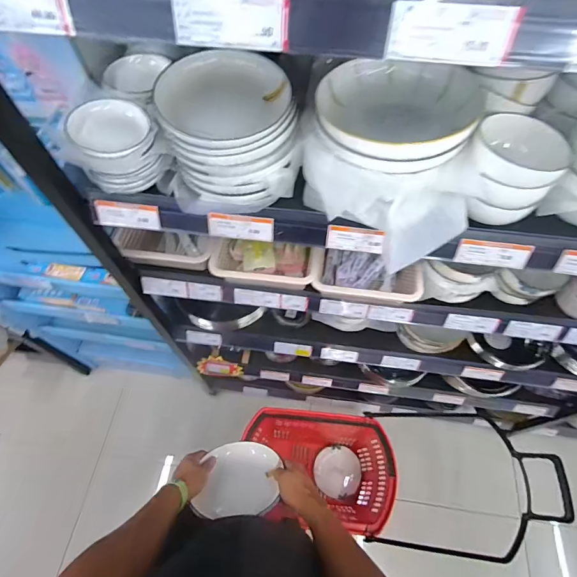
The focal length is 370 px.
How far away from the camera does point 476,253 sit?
52.3cm

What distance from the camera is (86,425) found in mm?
1578

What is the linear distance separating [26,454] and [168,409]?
0.570 meters

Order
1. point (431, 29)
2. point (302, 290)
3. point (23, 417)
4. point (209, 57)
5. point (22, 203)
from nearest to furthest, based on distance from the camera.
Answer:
point (431, 29) → point (209, 57) → point (302, 290) → point (22, 203) → point (23, 417)

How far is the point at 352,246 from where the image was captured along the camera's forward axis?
53.8 cm

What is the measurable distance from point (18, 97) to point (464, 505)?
66.87 inches

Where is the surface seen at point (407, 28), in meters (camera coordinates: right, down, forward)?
(0.093, -0.204, 0.288)

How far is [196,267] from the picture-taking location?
2.358 feet

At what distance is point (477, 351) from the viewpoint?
2.995ft

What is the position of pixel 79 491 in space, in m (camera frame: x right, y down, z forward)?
(-0.829, 0.807, 1.458)

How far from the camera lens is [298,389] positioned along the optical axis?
1.355 meters

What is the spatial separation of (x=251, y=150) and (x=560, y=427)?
161.6 cm

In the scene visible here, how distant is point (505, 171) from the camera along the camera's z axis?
0.449m

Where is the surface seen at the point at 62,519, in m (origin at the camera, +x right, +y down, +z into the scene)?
(-0.885, 0.902, 1.437)

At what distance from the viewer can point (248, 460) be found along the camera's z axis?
733 millimetres

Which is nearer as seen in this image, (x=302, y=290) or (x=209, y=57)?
(x=209, y=57)

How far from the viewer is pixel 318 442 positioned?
4.549 feet

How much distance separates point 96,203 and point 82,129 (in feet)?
0.335

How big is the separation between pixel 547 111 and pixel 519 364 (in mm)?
635

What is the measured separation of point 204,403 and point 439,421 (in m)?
1.023

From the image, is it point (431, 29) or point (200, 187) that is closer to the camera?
point (431, 29)

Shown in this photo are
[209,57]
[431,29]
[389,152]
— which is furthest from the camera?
[209,57]
